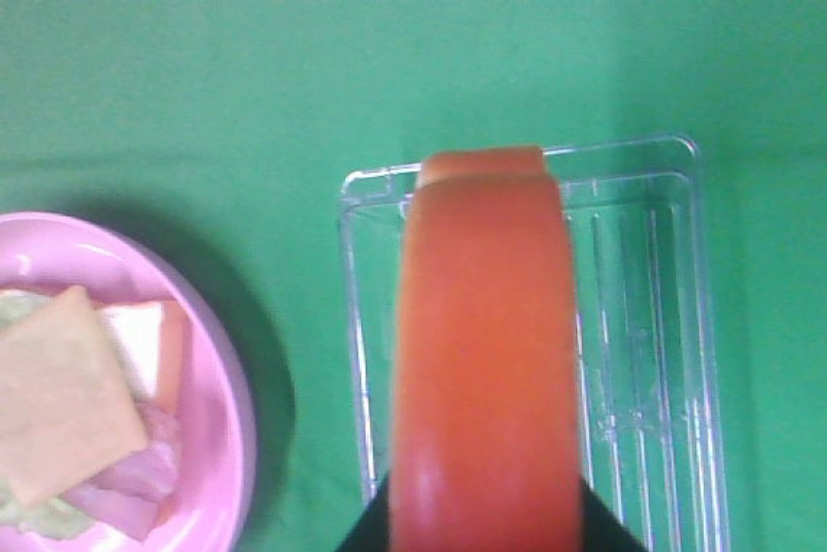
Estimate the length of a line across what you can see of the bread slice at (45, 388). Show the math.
True size: about 8.0 cm
Endpoints: (11, 326), (92, 474)
Apparent size = sqrt((92 - 11)^2 + (474 - 326)^2) = 169 px
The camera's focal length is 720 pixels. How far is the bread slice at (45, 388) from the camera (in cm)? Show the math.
Distance = focal length * true size / apparent size = 720 * 8.0 / 169 = 34.1 cm
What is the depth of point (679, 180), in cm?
29.1
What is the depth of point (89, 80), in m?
0.358
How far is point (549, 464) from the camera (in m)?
0.076
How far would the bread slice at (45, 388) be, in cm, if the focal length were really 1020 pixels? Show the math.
Distance = focal length * true size / apparent size = 1020 * 8.0 / 169 = 48.3 cm
